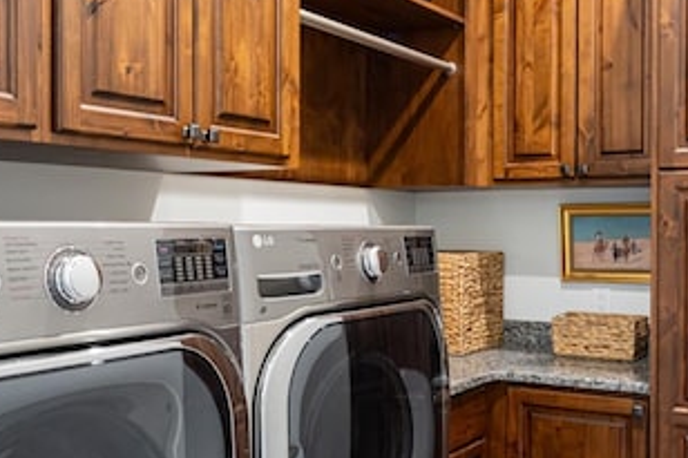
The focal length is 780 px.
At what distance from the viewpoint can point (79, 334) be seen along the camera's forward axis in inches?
44.4

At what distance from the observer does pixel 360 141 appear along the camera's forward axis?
3.08 meters

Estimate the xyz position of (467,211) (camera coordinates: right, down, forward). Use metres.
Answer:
(0.54, -0.08, 3.34)

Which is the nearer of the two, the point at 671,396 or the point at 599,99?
the point at 671,396

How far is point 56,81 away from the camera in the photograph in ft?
5.00

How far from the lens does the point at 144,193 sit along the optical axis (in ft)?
7.26

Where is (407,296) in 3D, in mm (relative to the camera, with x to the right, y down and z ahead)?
(155, 160, 1873)

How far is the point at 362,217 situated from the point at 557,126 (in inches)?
33.0

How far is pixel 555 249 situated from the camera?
3.13 metres

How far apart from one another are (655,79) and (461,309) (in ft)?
3.64

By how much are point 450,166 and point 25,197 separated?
1.59 metres

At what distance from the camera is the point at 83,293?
112cm

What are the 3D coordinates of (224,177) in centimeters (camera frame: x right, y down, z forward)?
(-37, -16, 248)

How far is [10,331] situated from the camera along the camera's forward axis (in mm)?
1046

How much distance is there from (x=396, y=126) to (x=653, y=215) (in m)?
1.10

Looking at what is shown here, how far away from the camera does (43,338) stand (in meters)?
1.08

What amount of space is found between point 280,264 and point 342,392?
34cm

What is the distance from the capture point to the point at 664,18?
7.75 feet

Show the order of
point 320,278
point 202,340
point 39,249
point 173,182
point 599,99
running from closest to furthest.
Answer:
point 39,249, point 202,340, point 320,278, point 173,182, point 599,99

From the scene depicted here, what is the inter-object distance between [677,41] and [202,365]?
181 cm

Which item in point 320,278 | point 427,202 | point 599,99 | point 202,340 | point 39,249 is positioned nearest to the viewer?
point 39,249

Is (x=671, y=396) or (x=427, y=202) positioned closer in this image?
(x=671, y=396)
